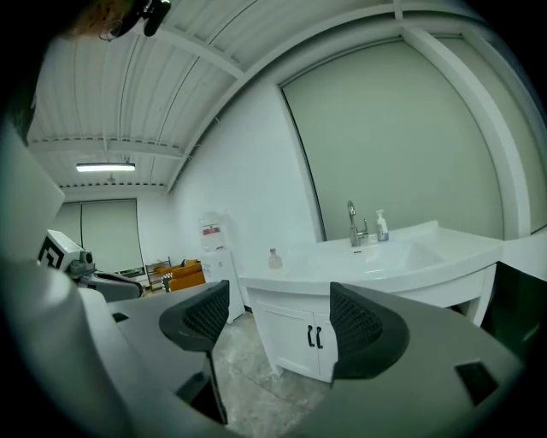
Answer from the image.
distance camera to the white pump bottle seen at (382, 227):
22.1 in
depth diff pixel (264, 139) - the small pinkish bottle seen at (273, 259):
16.4 in
closer one (pixel (274, 227), pixel (359, 222)):
pixel (359, 222)
depth of pixel (347, 179):
33.7 in
camera range to pixel (185, 143):
79.4 in
depth of pixel (236, 260):
56.7 in
